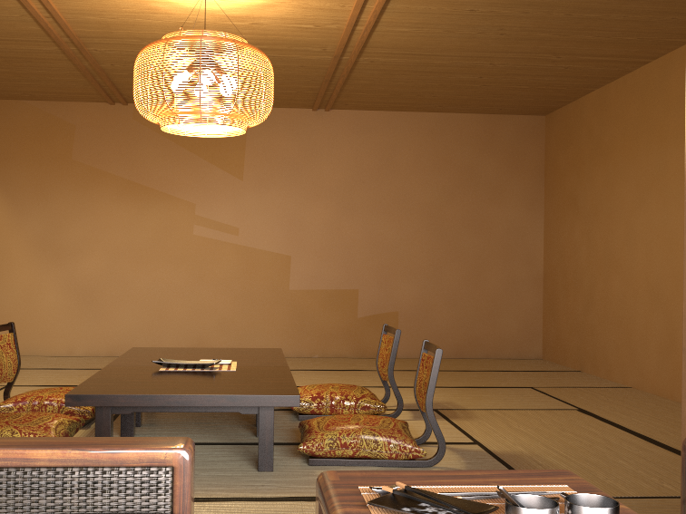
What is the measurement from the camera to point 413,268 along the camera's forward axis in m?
8.19

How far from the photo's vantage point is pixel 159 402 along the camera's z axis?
11.1 ft

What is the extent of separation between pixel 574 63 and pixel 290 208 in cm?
309

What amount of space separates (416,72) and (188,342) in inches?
135

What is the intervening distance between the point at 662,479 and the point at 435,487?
8.13ft

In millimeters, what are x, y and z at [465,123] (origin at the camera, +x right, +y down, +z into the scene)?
(1251, -1359, 8265)

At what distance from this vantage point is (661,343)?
595cm

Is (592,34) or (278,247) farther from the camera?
(278,247)

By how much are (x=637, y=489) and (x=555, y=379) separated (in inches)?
136

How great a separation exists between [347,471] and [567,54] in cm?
506

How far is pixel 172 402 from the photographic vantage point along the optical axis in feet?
11.1

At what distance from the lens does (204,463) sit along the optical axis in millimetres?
3656

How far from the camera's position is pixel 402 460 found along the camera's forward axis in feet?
12.1

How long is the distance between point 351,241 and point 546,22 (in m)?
3.42

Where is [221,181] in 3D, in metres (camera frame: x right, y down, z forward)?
(-1.21, -0.75, 7.97)

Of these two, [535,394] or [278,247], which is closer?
[535,394]

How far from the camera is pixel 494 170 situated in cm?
829

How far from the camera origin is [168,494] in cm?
166

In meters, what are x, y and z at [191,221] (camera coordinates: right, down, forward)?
(-1.51, -0.35, 7.93)

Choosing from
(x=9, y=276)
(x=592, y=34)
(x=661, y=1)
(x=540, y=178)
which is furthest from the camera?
(x=540, y=178)

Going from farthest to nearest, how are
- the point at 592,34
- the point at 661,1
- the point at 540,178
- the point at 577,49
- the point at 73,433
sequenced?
the point at 540,178 → the point at 577,49 → the point at 592,34 → the point at 661,1 → the point at 73,433

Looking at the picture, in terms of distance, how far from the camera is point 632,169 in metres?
6.45
